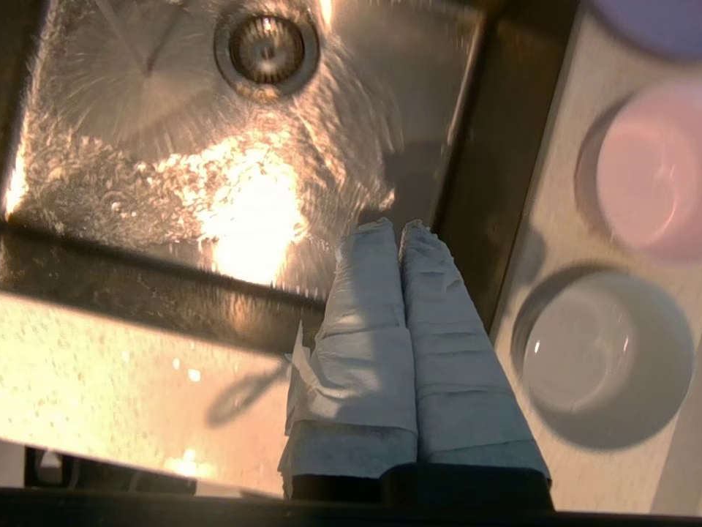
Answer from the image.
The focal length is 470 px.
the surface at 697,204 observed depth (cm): 34.3
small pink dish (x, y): 680,169
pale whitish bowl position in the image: 602,359
